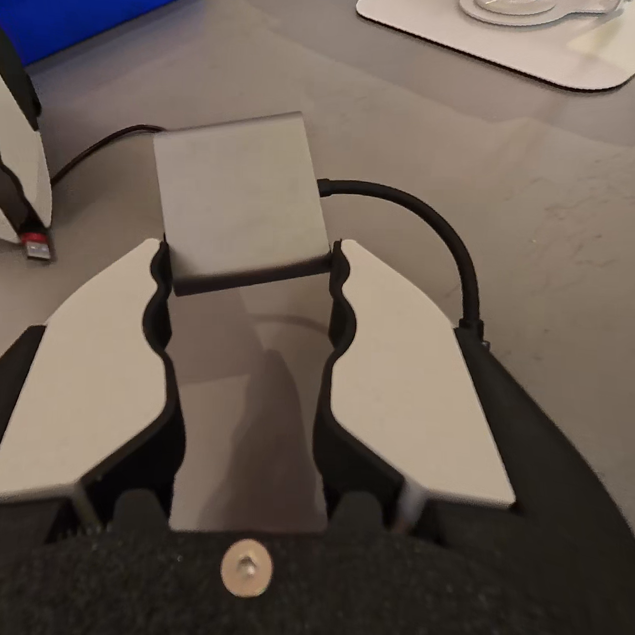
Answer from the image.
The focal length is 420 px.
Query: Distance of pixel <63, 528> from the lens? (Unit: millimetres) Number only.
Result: 58
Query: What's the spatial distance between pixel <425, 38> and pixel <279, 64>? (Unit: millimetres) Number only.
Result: 121
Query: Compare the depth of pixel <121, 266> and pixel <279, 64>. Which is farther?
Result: pixel <279, 64>
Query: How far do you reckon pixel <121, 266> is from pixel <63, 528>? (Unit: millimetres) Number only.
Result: 63
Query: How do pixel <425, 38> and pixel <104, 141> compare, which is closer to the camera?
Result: pixel <104, 141>
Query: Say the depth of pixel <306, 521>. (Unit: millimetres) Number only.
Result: 165
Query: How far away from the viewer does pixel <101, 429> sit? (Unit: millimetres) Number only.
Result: 66
